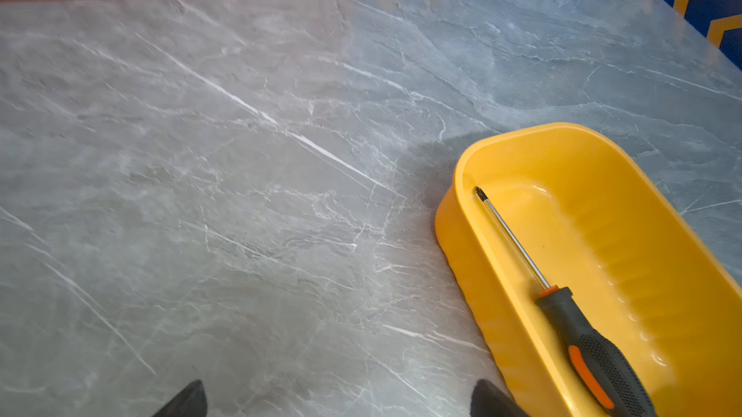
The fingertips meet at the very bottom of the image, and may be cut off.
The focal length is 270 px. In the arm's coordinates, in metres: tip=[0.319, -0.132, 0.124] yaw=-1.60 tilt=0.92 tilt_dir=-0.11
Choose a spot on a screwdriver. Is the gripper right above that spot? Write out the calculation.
Screwdriver: pixel (599, 362)
Where the gripper would land: (325, 391)
Gap right in the image: about 0.198 m
Gap up in the image: about 0.015 m
Image right, in the arm's axes = (cos(yaw), sin(yaw)) = (cos(-1.60), sin(-1.60)) = (-0.029, -1.000)
Image up, in the arm's axes = (-sin(yaw), cos(yaw)) = (1.000, -0.029)
Move = gap right * image right + gap up * image up = 0.198 * (-0.029, -1.000) + 0.015 * (1.000, -0.029) = (0.009, -0.198) m
Target = tip + move = (0.319, -0.132) + (0.009, -0.198) = (0.328, -0.330) m
Distance to move = sqrt(0.009^2 + (-0.198)^2) = 0.198 m
Lined up (within 0.02 m)? 0.198 >= 0.02, so no
